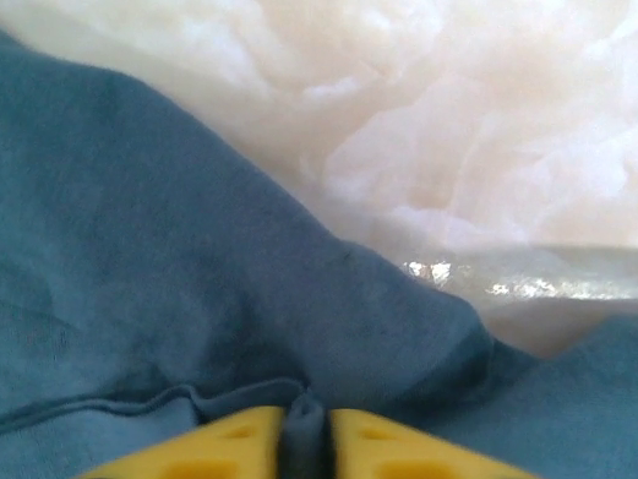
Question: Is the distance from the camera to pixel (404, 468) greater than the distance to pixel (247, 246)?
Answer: No.

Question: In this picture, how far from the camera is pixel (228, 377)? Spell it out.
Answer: Eleven centimetres.

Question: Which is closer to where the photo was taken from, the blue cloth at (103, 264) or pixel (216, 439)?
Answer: Pixel (216, 439).

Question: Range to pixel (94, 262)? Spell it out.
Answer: Eleven centimetres.

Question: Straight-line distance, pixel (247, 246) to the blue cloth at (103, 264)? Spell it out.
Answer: Four centimetres.

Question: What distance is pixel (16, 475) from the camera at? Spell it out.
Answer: Eleven centimetres.

